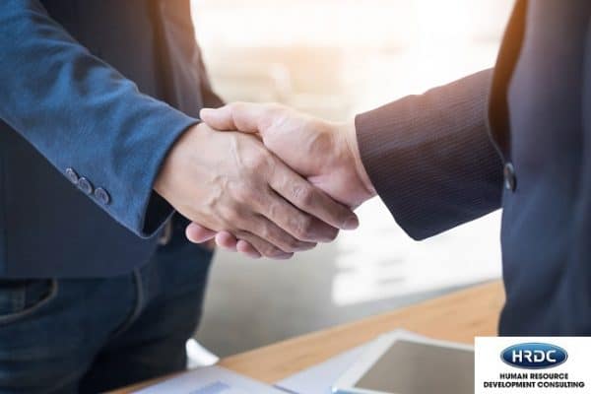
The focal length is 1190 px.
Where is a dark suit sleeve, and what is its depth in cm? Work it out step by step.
Location: (434, 157)
Endpoints: (425, 237), (442, 86)
Span in the image = sqrt((442 - 425)^2 + (237 - 86)^2) = 152 px
True span ≈ 14.5 cm
Depth = focal length * true span / span in the image = 1190 * 14.5 / 152 = 113.5 cm
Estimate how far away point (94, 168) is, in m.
1.161
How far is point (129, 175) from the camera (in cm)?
114.7
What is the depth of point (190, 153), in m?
1.163
